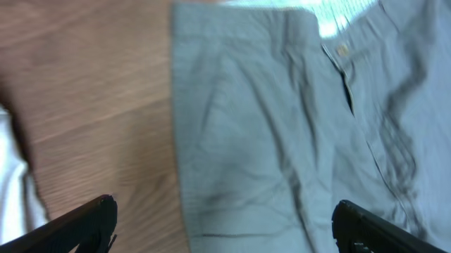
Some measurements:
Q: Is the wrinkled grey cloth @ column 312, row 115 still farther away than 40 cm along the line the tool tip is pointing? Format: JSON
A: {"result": false}
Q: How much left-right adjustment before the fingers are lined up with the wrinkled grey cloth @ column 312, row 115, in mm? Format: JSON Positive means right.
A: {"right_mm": 111}
